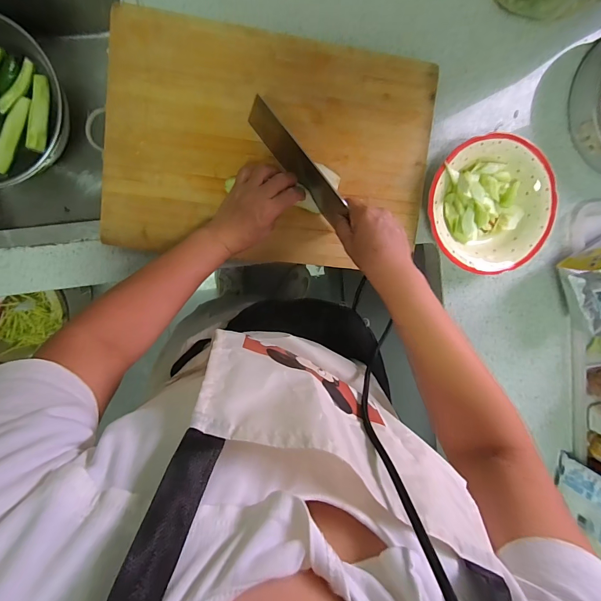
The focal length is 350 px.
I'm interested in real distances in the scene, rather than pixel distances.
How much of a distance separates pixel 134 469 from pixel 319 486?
109mm

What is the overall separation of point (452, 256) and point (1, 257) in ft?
2.136

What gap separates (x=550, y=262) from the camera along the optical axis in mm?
616

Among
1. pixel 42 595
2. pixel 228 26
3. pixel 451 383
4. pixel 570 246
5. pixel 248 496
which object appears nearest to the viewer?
pixel 42 595

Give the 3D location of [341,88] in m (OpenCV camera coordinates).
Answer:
(0.057, -0.300, 0.464)

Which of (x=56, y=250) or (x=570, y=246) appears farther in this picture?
(x=570, y=246)

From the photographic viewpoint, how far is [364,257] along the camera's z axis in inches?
15.90

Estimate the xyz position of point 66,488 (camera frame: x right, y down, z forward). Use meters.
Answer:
(-0.111, 0.087, 0.168)

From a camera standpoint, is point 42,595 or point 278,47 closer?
point 42,595

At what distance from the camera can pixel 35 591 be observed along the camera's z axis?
142 millimetres

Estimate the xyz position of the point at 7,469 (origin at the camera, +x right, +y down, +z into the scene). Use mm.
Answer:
(-139, 79, 166)

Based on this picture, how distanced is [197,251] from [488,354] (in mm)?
522

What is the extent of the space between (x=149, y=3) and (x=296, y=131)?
26.1cm

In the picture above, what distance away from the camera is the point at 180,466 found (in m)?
0.193

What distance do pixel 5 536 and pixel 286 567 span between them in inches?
4.77

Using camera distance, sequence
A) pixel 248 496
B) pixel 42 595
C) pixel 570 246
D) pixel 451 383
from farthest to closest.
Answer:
pixel 570 246 > pixel 451 383 > pixel 248 496 > pixel 42 595

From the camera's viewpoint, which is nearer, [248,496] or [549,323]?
[248,496]

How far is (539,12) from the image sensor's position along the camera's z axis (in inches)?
19.00

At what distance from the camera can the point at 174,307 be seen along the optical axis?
0.400m

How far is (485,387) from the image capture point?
35.4 cm

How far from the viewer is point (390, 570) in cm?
19.0

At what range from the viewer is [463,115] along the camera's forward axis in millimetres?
531

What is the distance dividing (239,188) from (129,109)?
18.2 centimetres
